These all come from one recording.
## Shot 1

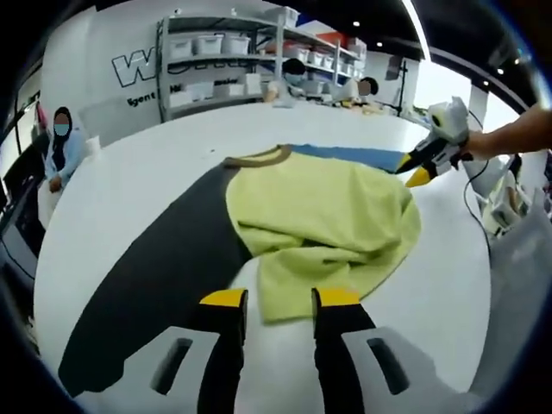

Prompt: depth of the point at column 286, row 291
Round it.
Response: roughly 14cm

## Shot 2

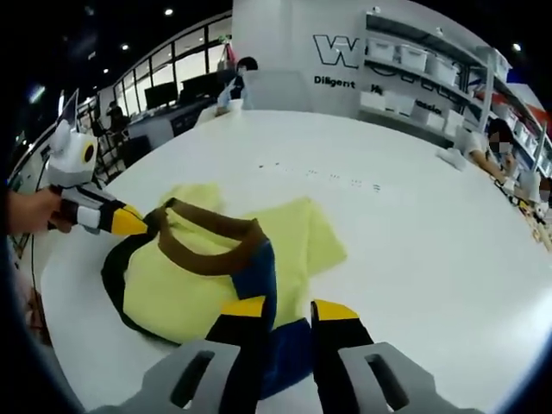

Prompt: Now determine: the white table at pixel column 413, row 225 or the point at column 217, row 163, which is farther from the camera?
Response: the point at column 217, row 163

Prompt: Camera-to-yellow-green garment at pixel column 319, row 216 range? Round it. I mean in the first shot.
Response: roughly 22cm

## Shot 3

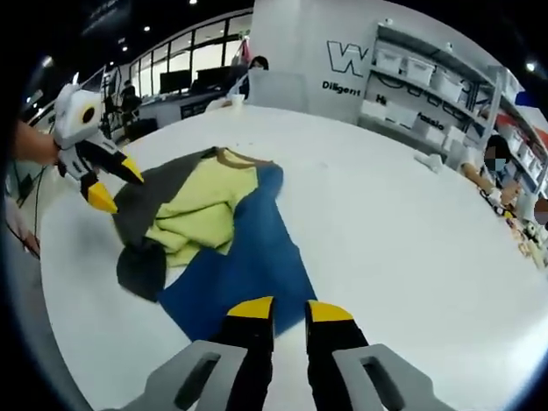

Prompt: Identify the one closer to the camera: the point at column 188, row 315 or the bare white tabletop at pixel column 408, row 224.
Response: the point at column 188, row 315

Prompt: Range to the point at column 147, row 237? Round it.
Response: roughly 19cm

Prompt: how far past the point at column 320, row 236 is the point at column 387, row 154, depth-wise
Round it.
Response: roughly 29cm

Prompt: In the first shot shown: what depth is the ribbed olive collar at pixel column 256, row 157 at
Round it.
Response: roughly 34cm

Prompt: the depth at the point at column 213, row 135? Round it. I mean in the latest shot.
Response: roughly 53cm

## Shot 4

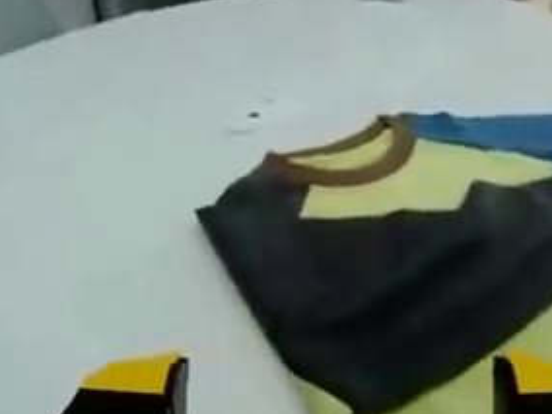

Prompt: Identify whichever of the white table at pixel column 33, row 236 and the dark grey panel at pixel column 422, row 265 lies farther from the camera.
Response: the white table

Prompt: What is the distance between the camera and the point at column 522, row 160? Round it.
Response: roughly 32cm

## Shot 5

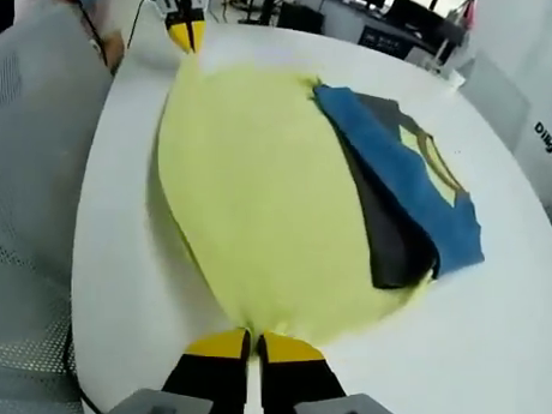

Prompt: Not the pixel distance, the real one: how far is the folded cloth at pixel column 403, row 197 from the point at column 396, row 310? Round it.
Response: roughly 12cm

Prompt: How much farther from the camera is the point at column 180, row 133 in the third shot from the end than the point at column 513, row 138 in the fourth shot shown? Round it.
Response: 22cm

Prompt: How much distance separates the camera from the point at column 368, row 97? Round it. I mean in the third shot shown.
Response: roughly 187cm

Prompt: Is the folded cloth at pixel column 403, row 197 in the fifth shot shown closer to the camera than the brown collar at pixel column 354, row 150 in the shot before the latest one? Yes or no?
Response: yes

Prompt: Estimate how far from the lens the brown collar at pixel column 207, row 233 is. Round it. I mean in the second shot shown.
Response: roughly 17cm

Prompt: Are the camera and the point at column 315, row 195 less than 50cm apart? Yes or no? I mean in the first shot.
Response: yes

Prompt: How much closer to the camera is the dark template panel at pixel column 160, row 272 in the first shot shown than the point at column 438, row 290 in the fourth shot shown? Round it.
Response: 7cm

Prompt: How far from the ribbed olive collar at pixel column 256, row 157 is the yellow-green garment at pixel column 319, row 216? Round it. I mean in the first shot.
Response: roughly 19cm

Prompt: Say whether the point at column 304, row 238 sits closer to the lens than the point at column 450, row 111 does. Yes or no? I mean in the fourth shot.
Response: yes

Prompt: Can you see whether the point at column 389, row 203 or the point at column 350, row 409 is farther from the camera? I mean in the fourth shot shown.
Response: the point at column 389, row 203

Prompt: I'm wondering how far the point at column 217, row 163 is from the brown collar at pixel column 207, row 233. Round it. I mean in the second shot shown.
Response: roughly 26cm

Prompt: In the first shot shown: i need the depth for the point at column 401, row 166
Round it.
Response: roughly 29cm

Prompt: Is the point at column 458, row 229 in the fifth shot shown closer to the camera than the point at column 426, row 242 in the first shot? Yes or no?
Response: no

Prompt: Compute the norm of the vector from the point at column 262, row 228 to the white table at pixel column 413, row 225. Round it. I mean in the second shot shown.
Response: roughly 23cm

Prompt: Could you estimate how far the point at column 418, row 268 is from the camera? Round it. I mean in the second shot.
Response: roughly 18cm

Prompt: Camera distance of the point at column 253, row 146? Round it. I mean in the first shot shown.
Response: roughly 40cm

